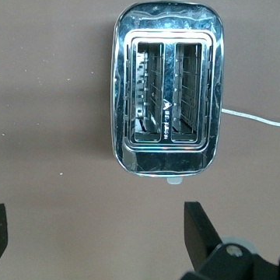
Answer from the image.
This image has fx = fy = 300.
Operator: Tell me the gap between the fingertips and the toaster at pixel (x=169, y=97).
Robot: roughly 278 mm
